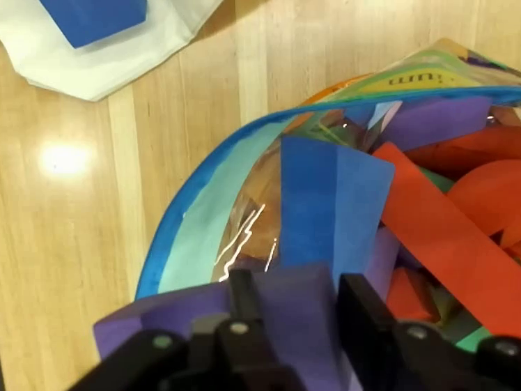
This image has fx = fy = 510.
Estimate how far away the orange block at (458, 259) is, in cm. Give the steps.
Real span ≈ 3.6 cm
Opposite edges: (439, 280), (484, 233)
Span in pixels = sqrt((484 - 439)^2 + (280 - 233)^2) = 65 px
Depth = focal length * real span / span in pixels = 510 * 3.6 / 65 = 28.2 cm
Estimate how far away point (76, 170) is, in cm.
53.9
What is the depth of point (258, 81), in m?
0.47
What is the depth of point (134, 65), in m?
0.49
